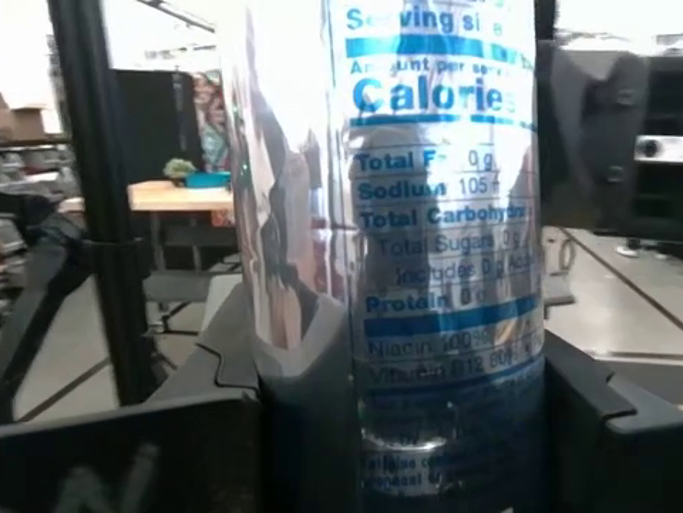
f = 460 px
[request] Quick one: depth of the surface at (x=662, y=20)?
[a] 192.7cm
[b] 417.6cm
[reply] b
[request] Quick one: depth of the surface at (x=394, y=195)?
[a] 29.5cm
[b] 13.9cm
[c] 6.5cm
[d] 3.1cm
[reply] c
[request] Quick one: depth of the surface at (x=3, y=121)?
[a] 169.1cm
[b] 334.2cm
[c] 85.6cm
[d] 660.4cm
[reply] b
